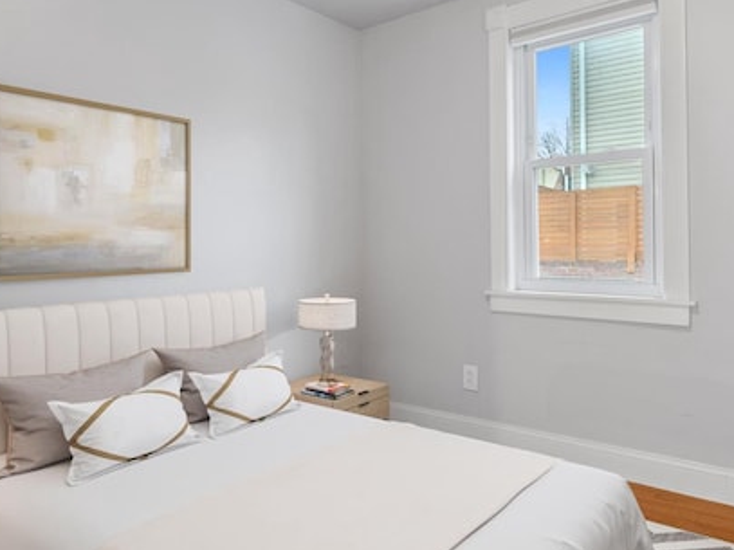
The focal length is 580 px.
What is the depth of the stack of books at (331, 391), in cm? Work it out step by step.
Endpoints: (301, 390), (354, 391)
Physical span ≈ 29.2 cm
Span in pixels = √((354 - 301)² + (391 - 390)²) = 53 px
Distance = focal length × physical span / span in pixels = 580 × 29.2 / 53 = 319.5 cm
